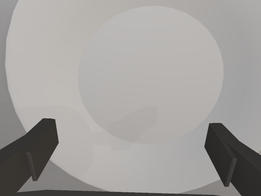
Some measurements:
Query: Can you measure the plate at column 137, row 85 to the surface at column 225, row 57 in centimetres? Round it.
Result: 7 cm
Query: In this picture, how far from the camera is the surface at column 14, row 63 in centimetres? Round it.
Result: 13 cm
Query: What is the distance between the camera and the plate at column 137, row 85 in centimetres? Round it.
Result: 16 cm
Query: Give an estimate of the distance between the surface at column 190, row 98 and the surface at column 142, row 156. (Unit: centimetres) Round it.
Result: 7 cm
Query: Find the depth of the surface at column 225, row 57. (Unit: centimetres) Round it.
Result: 15 cm
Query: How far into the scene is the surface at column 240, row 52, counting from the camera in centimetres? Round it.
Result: 14 cm
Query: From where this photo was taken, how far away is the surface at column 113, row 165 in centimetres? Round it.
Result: 18 cm
